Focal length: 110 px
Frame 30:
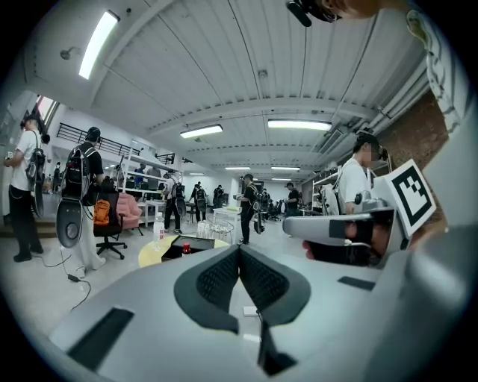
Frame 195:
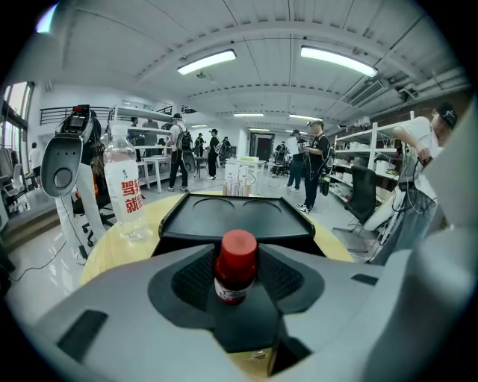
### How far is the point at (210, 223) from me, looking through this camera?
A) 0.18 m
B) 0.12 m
A

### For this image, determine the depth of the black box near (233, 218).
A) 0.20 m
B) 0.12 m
A

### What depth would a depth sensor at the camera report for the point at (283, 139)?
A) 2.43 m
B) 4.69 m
B

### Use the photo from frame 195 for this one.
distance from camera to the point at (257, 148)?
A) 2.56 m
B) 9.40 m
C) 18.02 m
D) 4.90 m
D

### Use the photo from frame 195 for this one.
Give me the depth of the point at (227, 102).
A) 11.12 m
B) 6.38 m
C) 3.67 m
C

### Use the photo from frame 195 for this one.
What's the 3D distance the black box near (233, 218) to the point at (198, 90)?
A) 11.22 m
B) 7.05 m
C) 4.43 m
C

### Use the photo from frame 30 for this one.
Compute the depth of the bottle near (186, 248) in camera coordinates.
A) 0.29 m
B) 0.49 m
B

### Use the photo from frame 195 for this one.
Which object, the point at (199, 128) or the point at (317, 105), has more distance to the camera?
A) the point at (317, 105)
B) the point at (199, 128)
B

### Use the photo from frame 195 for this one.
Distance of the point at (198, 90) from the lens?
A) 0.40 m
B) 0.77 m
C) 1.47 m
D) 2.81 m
D

